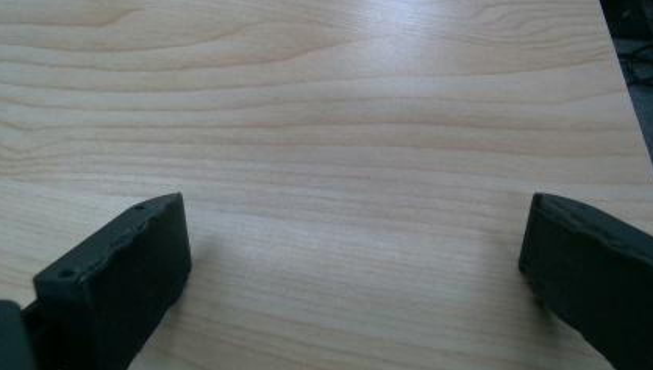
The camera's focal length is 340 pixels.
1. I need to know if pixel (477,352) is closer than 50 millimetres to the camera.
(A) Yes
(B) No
B
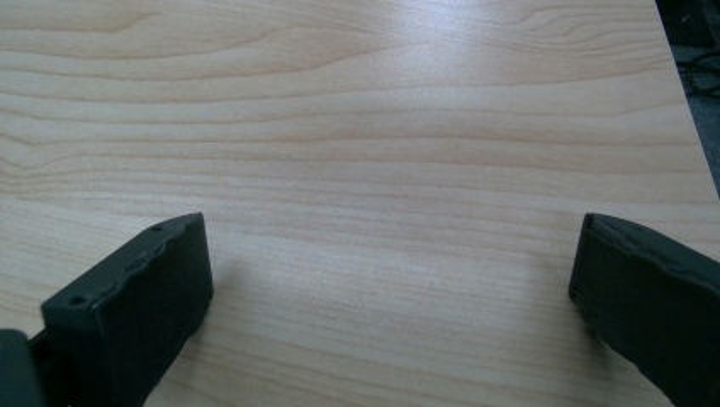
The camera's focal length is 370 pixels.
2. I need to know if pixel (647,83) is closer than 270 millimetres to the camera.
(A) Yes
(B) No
A
